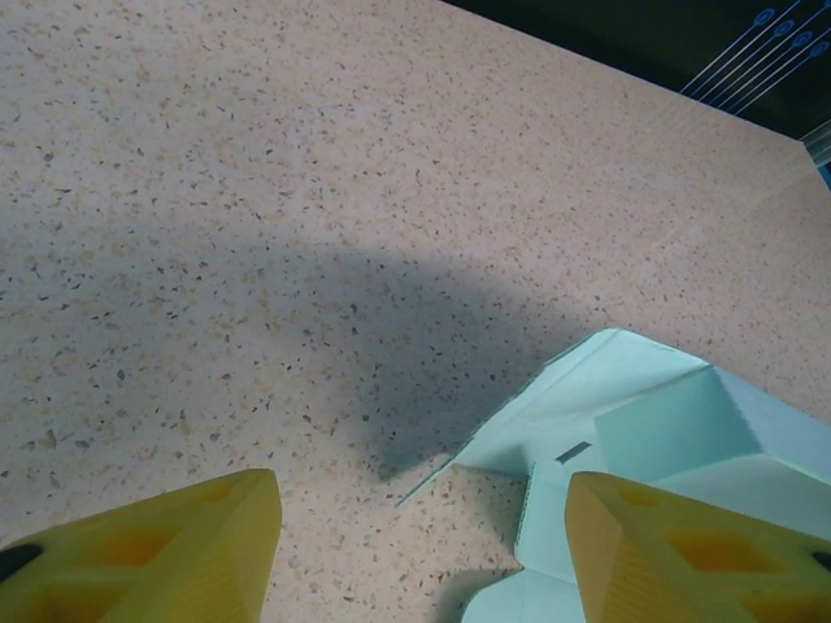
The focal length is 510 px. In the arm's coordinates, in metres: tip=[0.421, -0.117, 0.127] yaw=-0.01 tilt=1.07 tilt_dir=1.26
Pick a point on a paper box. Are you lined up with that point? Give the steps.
Paper box: pixel (623, 428)
Going straight down, the gripper lands at: (273, 545)
Offset right in the picture ≈ 0.103 m
Offset up in the picture ≈ 0.037 m
Picture right, in the arm's axes = (cos(yaw), sin(yaw)) = (cos(-0.01), sin(-0.01)) = (1.000, -0.010)
Picture up, in the arm's axes = (-sin(yaw), cos(yaw)) = (0.010, 1.000)
Move = offset right × picture right + offset up × picture up = 0.103 × (1.000, -0.010) + 0.037 × (0.010, 1.000) = (0.103, 0.036) m
Goal = tip + move = (0.421, -0.117) + (0.103, 0.036) = (0.524, -0.081) m
Distance to move = √(0.103² + 0.036²) = 0.109 m
Lined up (within 0.02 m)? 0.109 ≥ 0.02, so no
